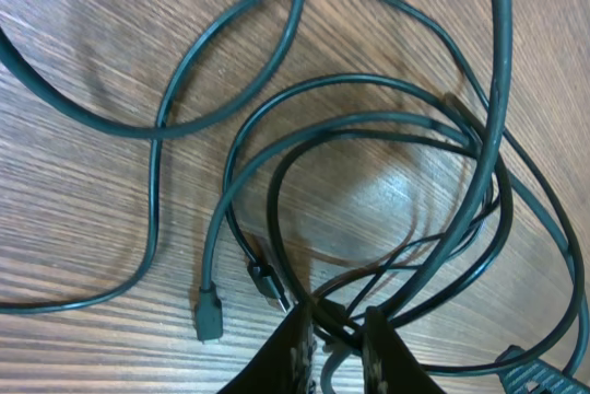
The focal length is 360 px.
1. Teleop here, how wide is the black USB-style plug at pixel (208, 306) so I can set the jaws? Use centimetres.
1.2 centimetres
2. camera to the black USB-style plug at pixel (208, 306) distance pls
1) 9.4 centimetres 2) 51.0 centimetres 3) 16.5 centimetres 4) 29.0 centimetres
3) 16.5 centimetres
